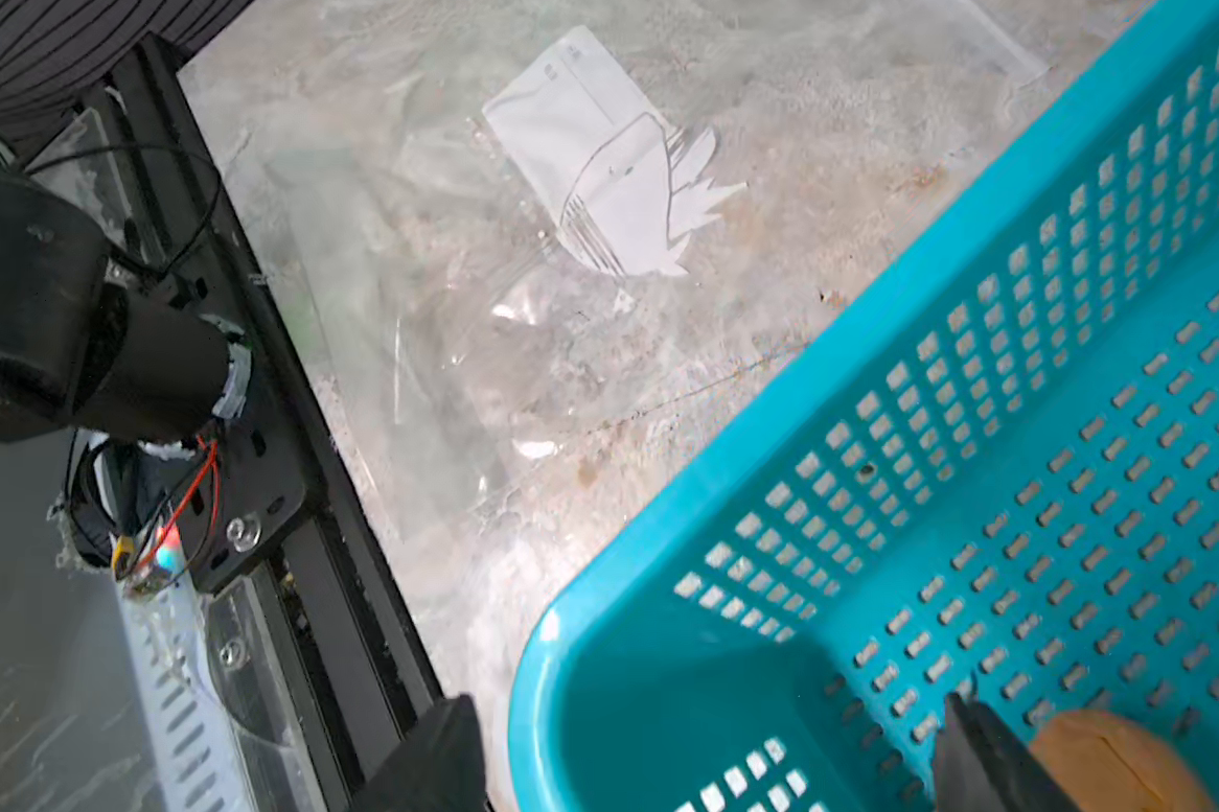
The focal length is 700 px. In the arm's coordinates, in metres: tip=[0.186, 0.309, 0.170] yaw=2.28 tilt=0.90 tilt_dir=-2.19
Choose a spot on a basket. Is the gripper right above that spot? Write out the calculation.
Basket: pixel (1102, 471)
Spot straight below the gripper: (853, 698)
Offset right in the image ≈ 0.088 m
Offset up in the image ≈ 0.067 m
Image right, in the arm's axes = (cos(yaw), sin(yaw)) = (cos(2.28), sin(2.28)) = (-0.651, 0.759)
Image up, in the arm's axes = (-sin(yaw), cos(yaw)) = (-0.759, -0.651)
Move = offset right × image right + offset up × image up = 0.088 × (-0.651, 0.759) + 0.067 × (-0.759, -0.651) = (-0.108, 0.023) m
Target = tip + move = (0.186, 0.309) + (-0.108, 0.023) = (0.078, 0.332) m
Distance to move = √((-0.108)² + 0.023²) = 0.110 m
Lined up (within 0.02 m)? 0.110 ≥ 0.02, so no
